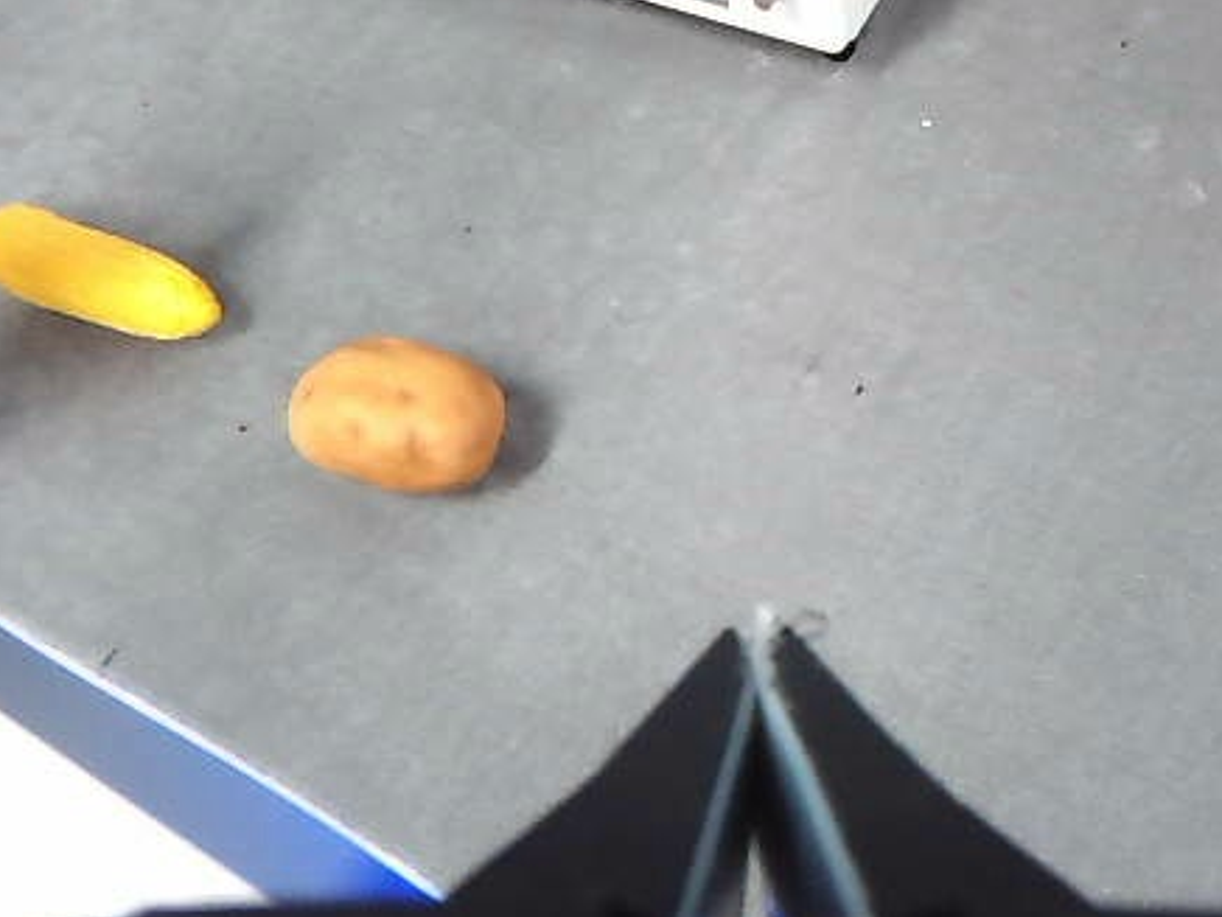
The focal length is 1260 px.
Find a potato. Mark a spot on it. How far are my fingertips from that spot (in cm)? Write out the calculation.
Where the fingertips would meet: at (761, 657), depth ≈ 13.4 cm
Potato: at (399, 416), depth ≈ 50.3 cm
Forward = object depth - fingertip depth = 50.3 - 13.4 = 36.9 cm
Right of the fingertips ≈ -14.4 cm
Down from the fingertips ≈ -2.5 cm
Straight-line distance = sqrt(forward^2 + right^2 + down^2) = sqrt(36.9^2 + (-14.4)^2 + (-2.5)^2) = 39.7 cm
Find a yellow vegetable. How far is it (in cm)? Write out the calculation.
Position in the image: (77, 270)
Edges: (82, 318), (112, 236)
Apparent span = sqrt((112 - 82)^2 + (318 - 236)^2) = 87 px
Real span ≈ 4.0 cm
Depth = focal length * real span / apparent span = 1260 * 4.0 / 87 = 57.9 cm
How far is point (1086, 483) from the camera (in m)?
0.51
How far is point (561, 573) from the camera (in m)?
0.52
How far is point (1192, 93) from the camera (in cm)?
61.1
